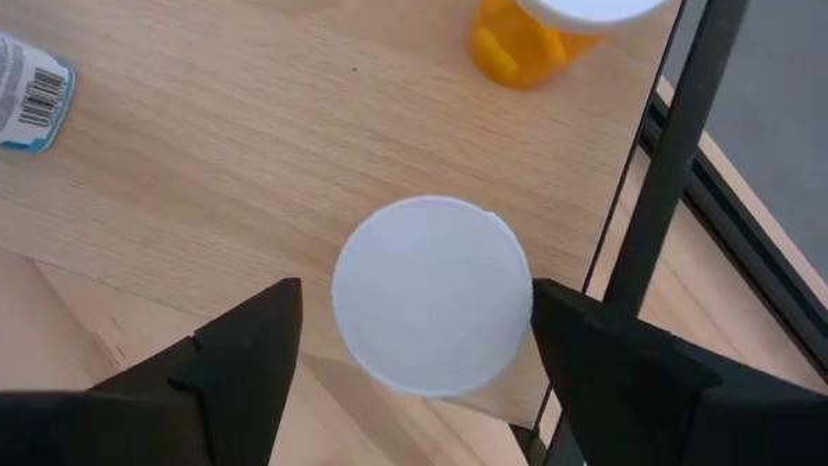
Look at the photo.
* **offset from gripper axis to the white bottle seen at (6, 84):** 5.0 in left / 1.8 in up
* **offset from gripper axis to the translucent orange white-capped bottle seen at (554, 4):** 1.1 in right / 2.5 in up
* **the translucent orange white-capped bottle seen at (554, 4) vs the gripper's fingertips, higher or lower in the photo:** higher
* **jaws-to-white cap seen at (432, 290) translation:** 0.1 in right / 0.2 in up / 0.3 in back
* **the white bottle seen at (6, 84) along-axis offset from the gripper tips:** 2.0 in
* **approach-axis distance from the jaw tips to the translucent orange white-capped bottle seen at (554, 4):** 0.5 in
